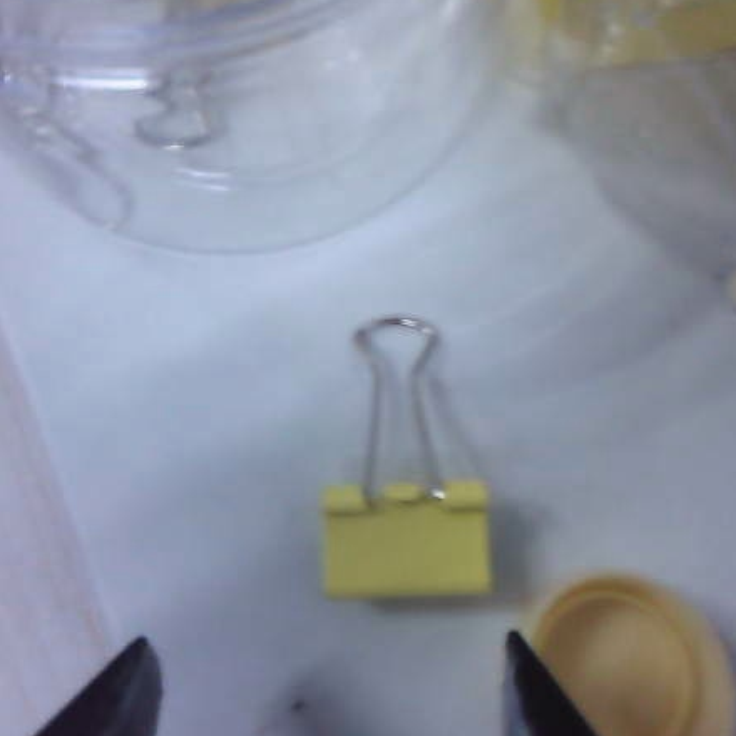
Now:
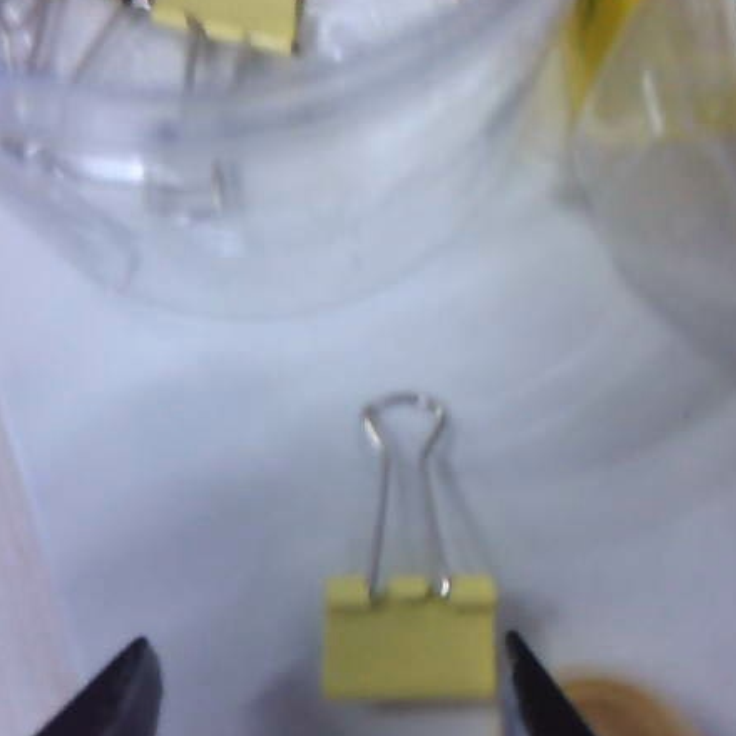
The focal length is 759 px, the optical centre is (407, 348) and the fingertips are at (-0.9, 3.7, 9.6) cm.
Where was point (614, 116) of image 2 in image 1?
[582, 36]
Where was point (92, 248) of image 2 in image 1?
[87, 187]
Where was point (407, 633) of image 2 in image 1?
[402, 534]
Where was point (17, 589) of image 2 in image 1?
[43, 531]
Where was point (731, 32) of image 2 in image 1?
out of view
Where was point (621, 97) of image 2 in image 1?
[585, 12]
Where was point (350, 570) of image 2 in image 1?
[346, 479]
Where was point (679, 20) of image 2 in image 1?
out of view
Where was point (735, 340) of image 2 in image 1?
[710, 243]
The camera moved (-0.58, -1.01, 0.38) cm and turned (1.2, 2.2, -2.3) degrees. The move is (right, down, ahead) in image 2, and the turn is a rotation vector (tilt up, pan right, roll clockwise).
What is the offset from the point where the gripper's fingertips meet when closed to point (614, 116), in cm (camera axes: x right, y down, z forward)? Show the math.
Match in image 1: (582, 36)
Lens distortion: small
Corrected for the turn = (582, 36) rotated by (-1.2, -2.2, 2.3) degrees = (562, 63)
Shift in y = 63 - 116 = -53 px
Pixels from centre = 63 - 348 = -285 px
Depth = (focal length * move down - pixels from centre * move ahead) / shift = (759 * (-1.01) - (-285) * 0.38) / (-53) = (-766.59 - (-108.3)) / (-53) = -658.29 / (-53) = 12.4 cm
Right of the camera = (x - centre x) * depth / focal length = (614 - 407) * 12.4 / 759 = 3.4 cm
Down from the camera = (y - centre y) * depth / focal length = (116 - 348) * 12.4 / 759 = -3.8 cm
From the fingertips = (right, down, depth) - fingertips = (3.4, -3.8, 12.4) - (-0.9, 3.7, 9.6) = (4.3, -7.5, 2.8) cm
Between the fingers? no
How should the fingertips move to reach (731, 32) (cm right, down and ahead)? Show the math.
Match in image 1: out of view, so can't triangulate
Estimated depth ~ 9.6 cm
Right of the camera = (x - centre x) * depth / focal length = (731 - 407) * 9.6 / 759 = 4.1 cm
Down from the camera = (y - centre y) * depth / focal length = (32 - 348) * 9.6 / 759 = -4.0 cm
From the fingertips = (right, down, depth) - fingertips = (4.1, -4.0, 9.6) - (-0.9, 3.7, 9.6) = (5.0, -7.7, 0.0) cm
Between the fingers? no
